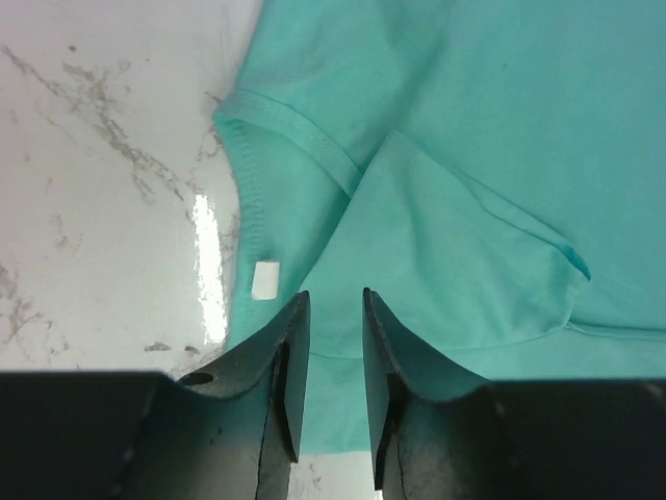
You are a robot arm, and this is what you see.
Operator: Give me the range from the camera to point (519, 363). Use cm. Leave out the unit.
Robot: 28.0
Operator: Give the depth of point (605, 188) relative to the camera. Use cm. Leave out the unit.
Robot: 25.7
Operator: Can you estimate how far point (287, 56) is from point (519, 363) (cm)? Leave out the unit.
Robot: 24.5
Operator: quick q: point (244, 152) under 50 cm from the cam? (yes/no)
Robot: yes
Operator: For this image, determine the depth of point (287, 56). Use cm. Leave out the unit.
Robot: 21.7
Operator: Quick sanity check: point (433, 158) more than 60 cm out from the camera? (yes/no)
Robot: no
